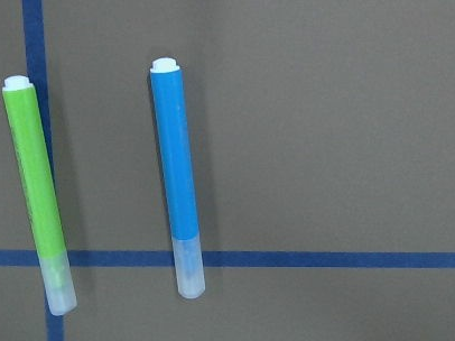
The blue pen length? Roughly is fine.
=> About 134mm, I think.
From where this photo was taken, how far away is the blue pen? Roughly is fine.
=> Its depth is about 260mm.
Can I get the width of the blue pen? Roughly is fine.
=> My estimate is 15mm.
